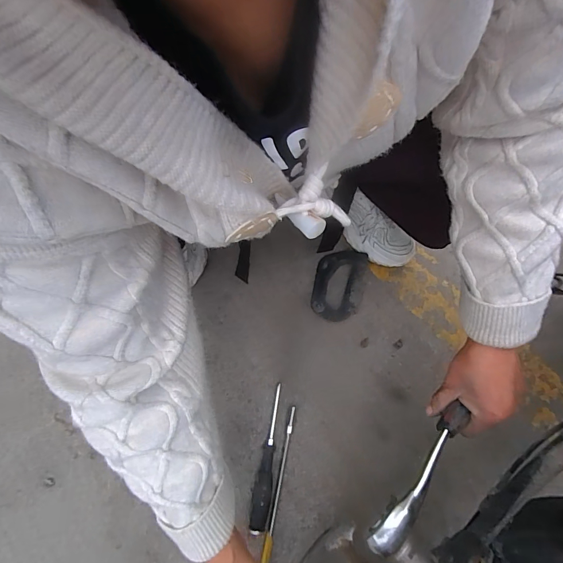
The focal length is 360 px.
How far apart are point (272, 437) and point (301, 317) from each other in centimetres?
21.7

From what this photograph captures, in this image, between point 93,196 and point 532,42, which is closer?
point 93,196

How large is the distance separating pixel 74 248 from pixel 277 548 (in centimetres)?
52.9

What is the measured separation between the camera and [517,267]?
0.331m

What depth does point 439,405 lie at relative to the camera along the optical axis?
16.42 inches

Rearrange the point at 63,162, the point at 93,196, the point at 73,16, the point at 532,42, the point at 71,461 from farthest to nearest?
the point at 71,461 > the point at 532,42 > the point at 93,196 > the point at 63,162 > the point at 73,16

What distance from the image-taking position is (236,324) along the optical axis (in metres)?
0.659

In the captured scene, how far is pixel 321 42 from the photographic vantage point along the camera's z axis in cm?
18.3

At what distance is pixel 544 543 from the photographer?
0.357 meters

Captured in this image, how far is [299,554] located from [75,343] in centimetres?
47.6

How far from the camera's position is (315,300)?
68.1cm

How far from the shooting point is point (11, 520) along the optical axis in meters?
0.544

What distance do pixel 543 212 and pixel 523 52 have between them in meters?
0.152

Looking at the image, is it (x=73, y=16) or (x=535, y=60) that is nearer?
(x=73, y=16)

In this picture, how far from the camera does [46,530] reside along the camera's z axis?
535 millimetres

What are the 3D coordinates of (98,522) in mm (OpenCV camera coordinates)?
(-273, 359, 532)

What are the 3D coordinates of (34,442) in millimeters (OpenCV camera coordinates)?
(-412, 268, 593)

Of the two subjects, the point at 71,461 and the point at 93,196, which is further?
the point at 71,461

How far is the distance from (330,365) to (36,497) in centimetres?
51.4

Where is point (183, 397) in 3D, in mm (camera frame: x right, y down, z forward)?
(-95, 112, 345)

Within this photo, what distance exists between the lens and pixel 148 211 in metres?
0.204

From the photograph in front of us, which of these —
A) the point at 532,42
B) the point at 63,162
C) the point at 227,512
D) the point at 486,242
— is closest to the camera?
the point at 63,162

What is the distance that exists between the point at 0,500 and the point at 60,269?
577mm
